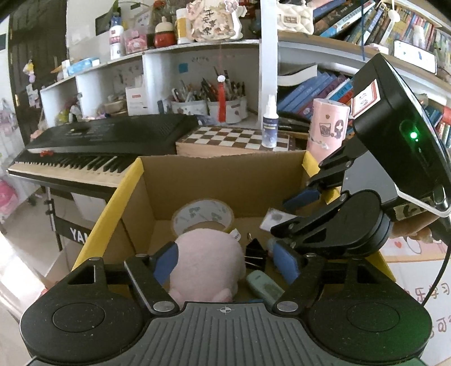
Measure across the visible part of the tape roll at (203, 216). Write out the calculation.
Actual size: about 8.2 cm
Edge pixels: (172, 219), (233, 214)
Apparent size = sqrt((233 - 172)^2 + (219 - 214)^2) = 61 px
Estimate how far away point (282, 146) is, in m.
0.462
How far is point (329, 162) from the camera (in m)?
0.193
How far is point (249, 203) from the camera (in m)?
0.317
